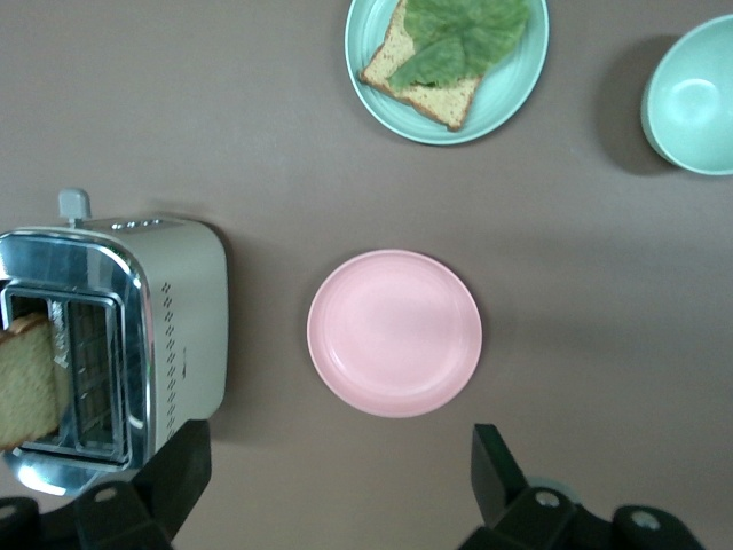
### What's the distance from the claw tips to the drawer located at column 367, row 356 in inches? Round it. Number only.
drawer not visible

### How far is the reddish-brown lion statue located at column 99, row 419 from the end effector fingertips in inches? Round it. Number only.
not in the image

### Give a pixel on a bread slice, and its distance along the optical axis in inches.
column 25, row 384, 15 in

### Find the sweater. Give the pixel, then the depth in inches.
sweater not visible

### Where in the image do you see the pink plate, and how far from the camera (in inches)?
column 395, row 332, 21 in

